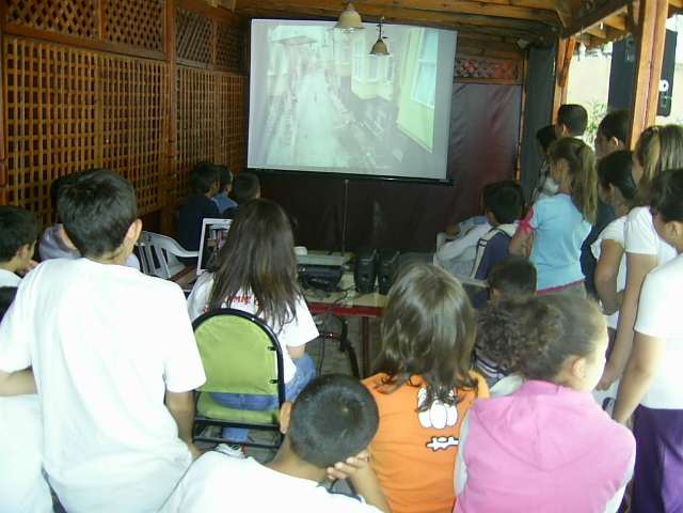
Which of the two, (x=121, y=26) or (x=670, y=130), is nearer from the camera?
(x=670, y=130)

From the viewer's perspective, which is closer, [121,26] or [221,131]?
[121,26]

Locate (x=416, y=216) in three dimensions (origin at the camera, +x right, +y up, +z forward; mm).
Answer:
(800, 426, 6949)

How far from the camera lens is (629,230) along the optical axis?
1.95 m

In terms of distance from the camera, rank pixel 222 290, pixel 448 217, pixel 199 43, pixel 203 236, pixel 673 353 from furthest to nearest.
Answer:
1. pixel 448 217
2. pixel 199 43
3. pixel 203 236
4. pixel 222 290
5. pixel 673 353

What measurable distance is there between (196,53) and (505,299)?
4500 millimetres

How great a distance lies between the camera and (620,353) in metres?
1.95

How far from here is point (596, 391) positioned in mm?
2205

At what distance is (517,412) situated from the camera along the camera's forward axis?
4.18ft

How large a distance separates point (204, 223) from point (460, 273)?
4.86 feet

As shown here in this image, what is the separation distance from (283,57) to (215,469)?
5.60 meters

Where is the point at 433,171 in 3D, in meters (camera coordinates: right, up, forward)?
(0.90, 0.83, 6.39)

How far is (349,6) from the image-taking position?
15.8 feet

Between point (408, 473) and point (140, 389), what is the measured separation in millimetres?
619

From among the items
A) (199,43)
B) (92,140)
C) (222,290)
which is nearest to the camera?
(222,290)

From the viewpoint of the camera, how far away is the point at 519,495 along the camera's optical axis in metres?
1.26

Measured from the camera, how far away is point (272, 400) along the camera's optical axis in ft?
6.85

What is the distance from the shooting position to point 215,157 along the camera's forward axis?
19.1ft

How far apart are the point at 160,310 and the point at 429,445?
66 centimetres

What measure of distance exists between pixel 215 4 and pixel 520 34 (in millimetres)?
2856

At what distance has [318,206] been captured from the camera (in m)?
7.00

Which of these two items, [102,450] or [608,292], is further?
[608,292]

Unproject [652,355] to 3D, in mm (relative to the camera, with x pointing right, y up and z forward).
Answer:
(793, -252, 1666)
